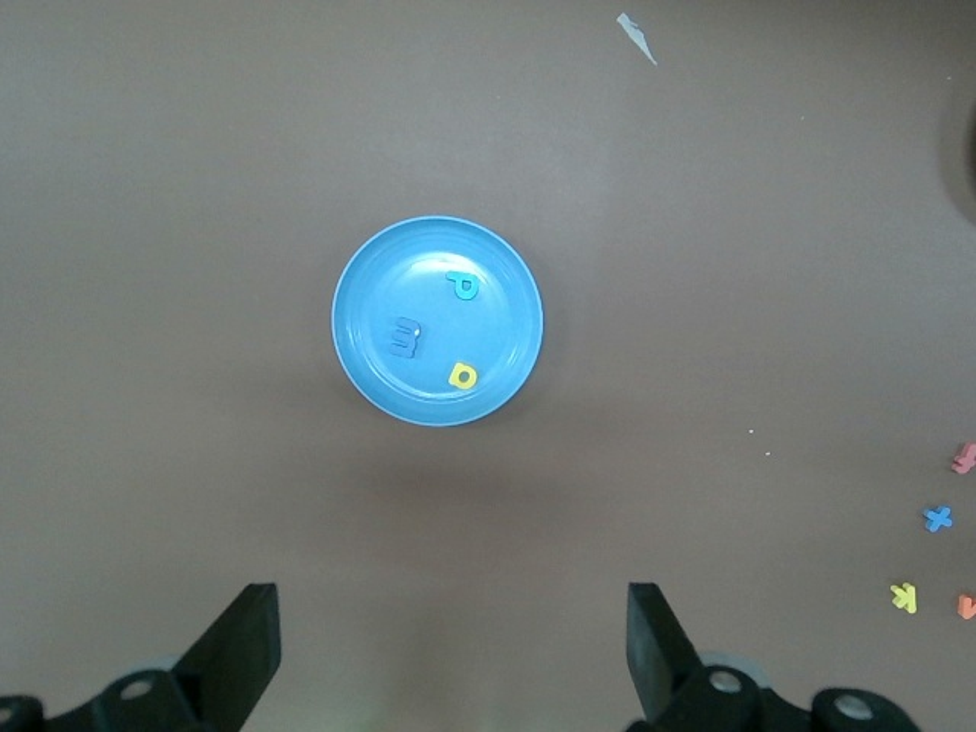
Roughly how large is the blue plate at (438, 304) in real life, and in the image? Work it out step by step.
True size ≈ 19.6 cm
Edges: (333, 321), (542, 321)
Apparent size = 542 − 333 = 209 px
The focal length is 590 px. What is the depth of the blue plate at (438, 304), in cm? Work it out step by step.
Distance = focal length × true size / apparent size = 590 × 19.6 / 209 = 55.3 cm
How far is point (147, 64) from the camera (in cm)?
53.1
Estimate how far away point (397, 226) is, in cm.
54.1
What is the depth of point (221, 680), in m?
0.12
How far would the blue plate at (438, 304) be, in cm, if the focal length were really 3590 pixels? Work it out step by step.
Distance = focal length × true size / apparent size = 3590 × 19.6 / 209 = 336.7 cm
